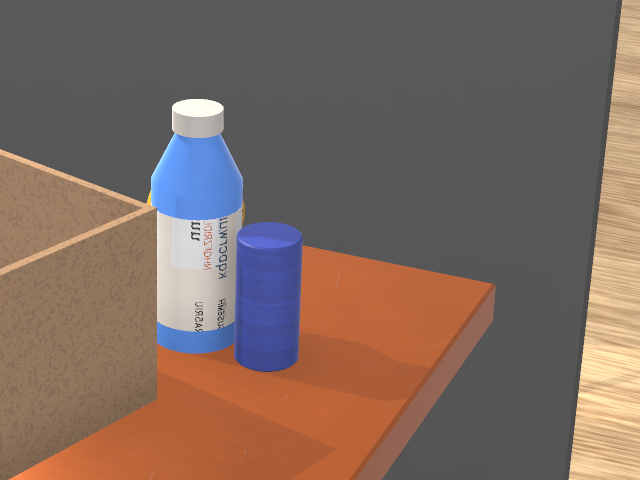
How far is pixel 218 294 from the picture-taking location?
108.2cm

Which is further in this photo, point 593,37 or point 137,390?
point 593,37

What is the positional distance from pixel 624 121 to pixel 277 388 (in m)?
2.37

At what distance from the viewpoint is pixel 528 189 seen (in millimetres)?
1435

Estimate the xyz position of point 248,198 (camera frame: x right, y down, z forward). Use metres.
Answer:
(-0.060, -0.035, 1.535)

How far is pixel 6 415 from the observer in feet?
3.09

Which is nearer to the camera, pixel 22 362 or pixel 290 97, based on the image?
pixel 22 362

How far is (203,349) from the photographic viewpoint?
109.4 centimetres

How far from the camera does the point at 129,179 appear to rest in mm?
1573

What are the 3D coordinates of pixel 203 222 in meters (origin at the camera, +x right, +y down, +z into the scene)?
(-0.068, -0.010, 1.058)

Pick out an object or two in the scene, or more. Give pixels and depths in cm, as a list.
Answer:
- bottle (196,231): 106.0 cm

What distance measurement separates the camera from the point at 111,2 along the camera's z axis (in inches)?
59.55

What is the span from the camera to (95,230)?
0.96m

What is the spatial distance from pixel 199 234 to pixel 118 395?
110mm

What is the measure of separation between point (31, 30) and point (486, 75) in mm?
405

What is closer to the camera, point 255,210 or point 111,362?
point 111,362

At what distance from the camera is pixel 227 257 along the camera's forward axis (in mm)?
1076

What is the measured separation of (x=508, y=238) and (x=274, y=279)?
44.5cm
